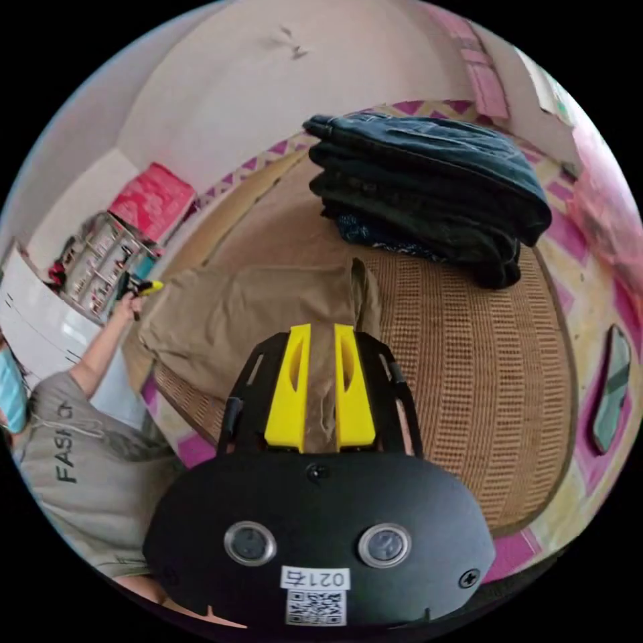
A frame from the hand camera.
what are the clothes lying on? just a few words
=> a brown woven mat
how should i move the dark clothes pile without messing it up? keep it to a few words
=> support it from underneath, keep it level
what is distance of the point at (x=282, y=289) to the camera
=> 400 millimetres
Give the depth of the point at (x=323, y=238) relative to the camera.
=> 434 millimetres
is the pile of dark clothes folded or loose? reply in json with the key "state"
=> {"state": "folded"}
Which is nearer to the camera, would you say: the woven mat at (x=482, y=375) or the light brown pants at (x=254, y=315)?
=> the woven mat
